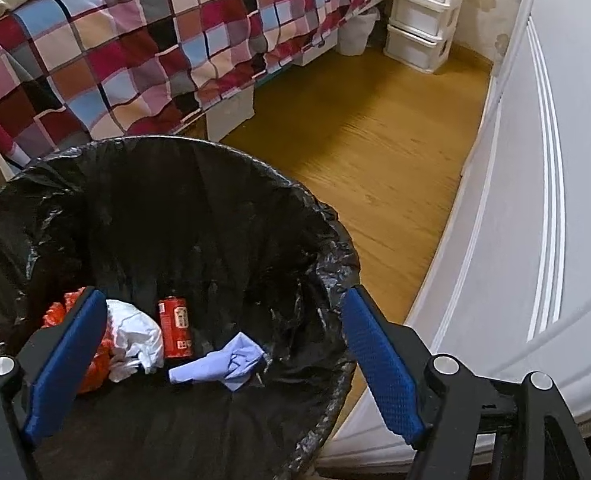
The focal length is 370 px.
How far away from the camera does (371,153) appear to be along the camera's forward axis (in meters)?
1.14

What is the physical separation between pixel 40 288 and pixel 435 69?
177.2 cm

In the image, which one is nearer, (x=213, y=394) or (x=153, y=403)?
(x=153, y=403)

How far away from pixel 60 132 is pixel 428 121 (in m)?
1.23

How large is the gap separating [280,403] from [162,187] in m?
0.18

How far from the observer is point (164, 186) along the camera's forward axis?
0.27 metres

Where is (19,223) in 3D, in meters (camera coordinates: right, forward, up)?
(-0.206, 0.219, 0.007)

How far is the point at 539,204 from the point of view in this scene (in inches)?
11.73

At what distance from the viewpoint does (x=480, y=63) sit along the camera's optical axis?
1.60 m

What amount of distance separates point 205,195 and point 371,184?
33.46 inches

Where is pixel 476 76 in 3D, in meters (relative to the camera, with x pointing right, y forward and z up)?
(0.956, 1.562, 0.775)

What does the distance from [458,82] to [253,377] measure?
1691 millimetres

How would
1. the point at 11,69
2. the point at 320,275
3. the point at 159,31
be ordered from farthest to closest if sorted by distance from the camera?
the point at 159,31, the point at 11,69, the point at 320,275

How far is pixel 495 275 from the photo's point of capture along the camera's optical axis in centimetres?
35.4

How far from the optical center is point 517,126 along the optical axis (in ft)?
1.75

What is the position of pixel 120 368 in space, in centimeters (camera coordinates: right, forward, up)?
(-13.0, 24.8, -10.3)

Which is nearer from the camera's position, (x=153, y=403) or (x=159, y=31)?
(x=153, y=403)

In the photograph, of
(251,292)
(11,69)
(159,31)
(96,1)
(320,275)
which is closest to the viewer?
(320,275)

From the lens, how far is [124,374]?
250mm

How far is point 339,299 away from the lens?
188 mm

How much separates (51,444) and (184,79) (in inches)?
26.23

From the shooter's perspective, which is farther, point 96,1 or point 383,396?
point 96,1

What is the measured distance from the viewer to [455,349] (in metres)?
0.35
